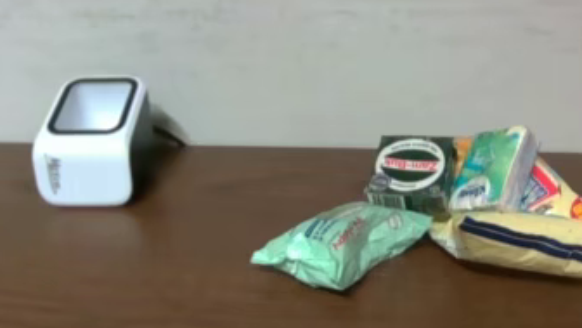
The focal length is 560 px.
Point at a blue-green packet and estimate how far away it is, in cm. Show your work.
Pixel: (354, 236)
Endpoints: (324, 211), (361, 274)
Span in the image = √((361 − 324)² + (274 − 211)²) = 73 px
Physical span ≈ 5.3 cm
Depth = focal length × physical span ÷ span in the image = 560 × 5.3 ÷ 73 = 40.7 cm
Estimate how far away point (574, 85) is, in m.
0.56
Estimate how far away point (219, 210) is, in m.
0.50
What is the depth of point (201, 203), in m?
0.52
